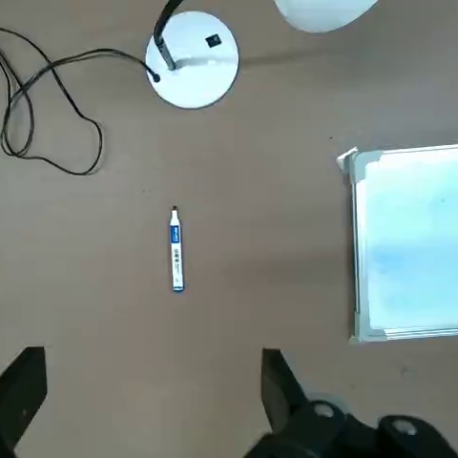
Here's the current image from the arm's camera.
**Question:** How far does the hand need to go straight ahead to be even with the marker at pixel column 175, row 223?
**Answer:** 17.1 inches

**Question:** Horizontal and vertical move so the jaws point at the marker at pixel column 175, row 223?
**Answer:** right: 0.0 inches / up: 0.5 inches

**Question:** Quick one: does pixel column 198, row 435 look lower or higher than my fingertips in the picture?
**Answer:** lower

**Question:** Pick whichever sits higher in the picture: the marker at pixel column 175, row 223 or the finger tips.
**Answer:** the marker at pixel column 175, row 223

